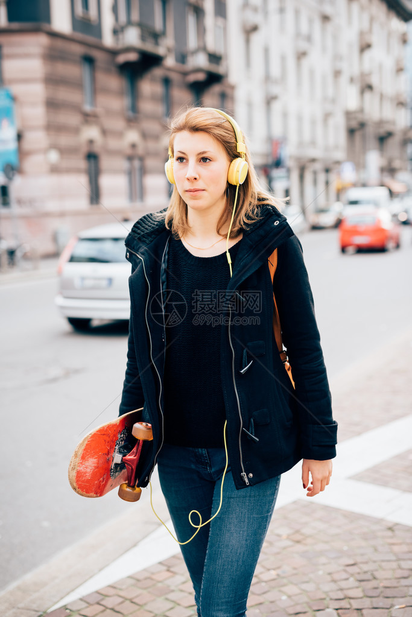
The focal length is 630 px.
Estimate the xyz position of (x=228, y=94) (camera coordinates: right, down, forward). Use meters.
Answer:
(1.33, -12.39, 36.53)

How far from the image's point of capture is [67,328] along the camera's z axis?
10242 mm

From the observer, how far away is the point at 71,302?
9641 mm

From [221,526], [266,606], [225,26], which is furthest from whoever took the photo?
[225,26]

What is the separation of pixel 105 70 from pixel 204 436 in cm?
2727

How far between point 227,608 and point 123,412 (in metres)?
0.72

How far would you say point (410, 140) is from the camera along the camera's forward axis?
7450 cm

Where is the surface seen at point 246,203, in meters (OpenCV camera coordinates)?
(0.13, -0.34, 2.06)

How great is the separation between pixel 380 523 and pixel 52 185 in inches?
889

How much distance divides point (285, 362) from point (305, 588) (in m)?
1.37

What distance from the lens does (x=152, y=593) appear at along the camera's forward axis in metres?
2.89

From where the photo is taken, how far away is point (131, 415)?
218 cm

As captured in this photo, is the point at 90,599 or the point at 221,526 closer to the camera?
the point at 221,526

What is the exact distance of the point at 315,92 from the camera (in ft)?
160

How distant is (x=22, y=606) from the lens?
2902 mm

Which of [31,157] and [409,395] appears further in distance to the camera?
[31,157]

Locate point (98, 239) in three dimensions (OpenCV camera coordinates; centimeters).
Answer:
(-166, -107, 970)

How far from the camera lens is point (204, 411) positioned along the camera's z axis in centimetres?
200

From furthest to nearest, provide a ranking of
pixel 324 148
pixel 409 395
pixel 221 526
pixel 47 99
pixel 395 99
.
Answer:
pixel 395 99 > pixel 324 148 > pixel 47 99 > pixel 409 395 > pixel 221 526

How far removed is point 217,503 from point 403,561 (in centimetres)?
149

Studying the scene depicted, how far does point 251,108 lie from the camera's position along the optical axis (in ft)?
129

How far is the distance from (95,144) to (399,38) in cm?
5639

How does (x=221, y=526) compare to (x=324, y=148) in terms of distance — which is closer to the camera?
(x=221, y=526)
